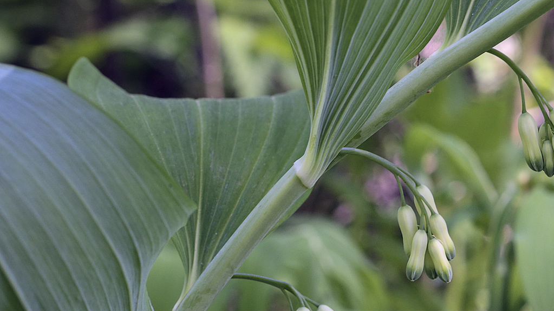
In this picture, how far from the camera is the broad green leaf seen at 208,151? In mm, please. About 184 mm.
Tell me whether pixel 64,139 is closer to the camera than pixel 292,186. Yes.
what is distance of pixel 541,240 to the camera
In mm, please. 308 mm, roughly.
Tell me if pixel 342,4 is beyond 200 mm from the camera. No.
